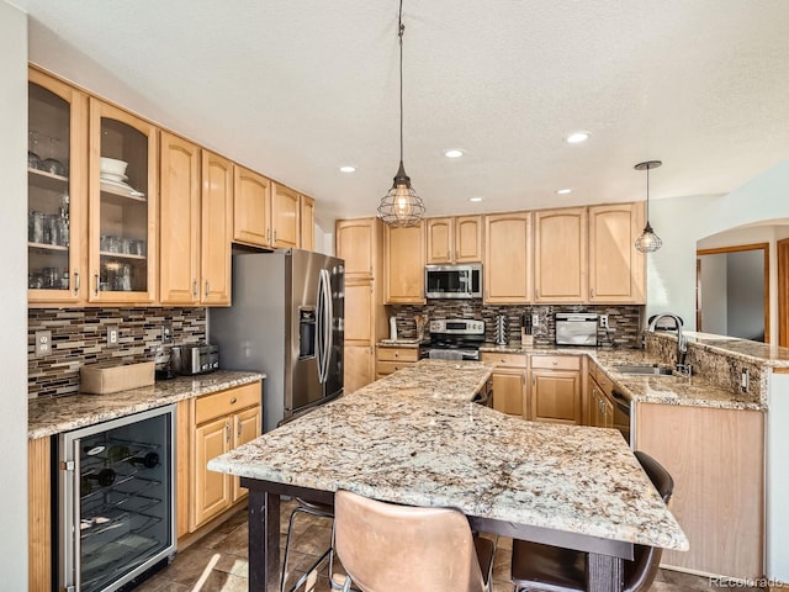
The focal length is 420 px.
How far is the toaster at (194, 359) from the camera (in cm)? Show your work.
Endpoints: (170, 361), (219, 357)
Real size ≈ 32.1 cm
Size in pixels = √((219 − 170)² + (361 − 357)²) = 49 px
Distance = focal length × real size ÷ size in pixels = 420 × 32.1 ÷ 49 = 275.1 cm
